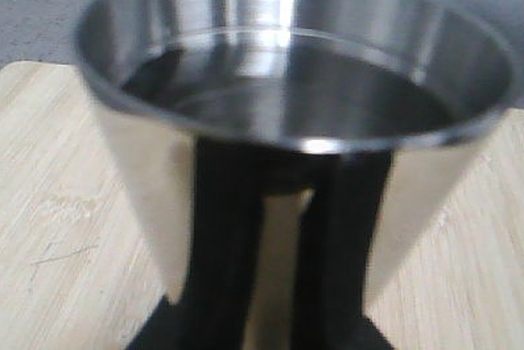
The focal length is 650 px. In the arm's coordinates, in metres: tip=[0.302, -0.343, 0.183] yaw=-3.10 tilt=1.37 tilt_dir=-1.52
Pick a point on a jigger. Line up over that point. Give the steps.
Jigger: at (292, 107)
Spot straight below the gripper: (257, 318)
Error right in the image ≈ 0.004 m
Error up in the image ≈ -0.003 m
Image right, in the arm's axes = (cos(yaw), sin(yaw)) = (cos(-3.10), sin(-3.10)) = (-0.999, -0.042)
Image up, in the arm's axes = (-sin(yaw), cos(yaw)) = (0.042, -0.999)
Move = error right × image right + error up × image up = 0.004 × (-0.999, -0.042) + (-0.003) × (0.042, -0.999) = (-0.004, 0.003) m
New position = tip + move = (0.302, -0.343) + (-0.004, 0.003) = (0.298, -0.340) m
Distance to move = √((-0.004)² + 0.003²) = 0.005 m
Lined up before moving (within 0.02 m)? 0.005 < 0.02, so yes
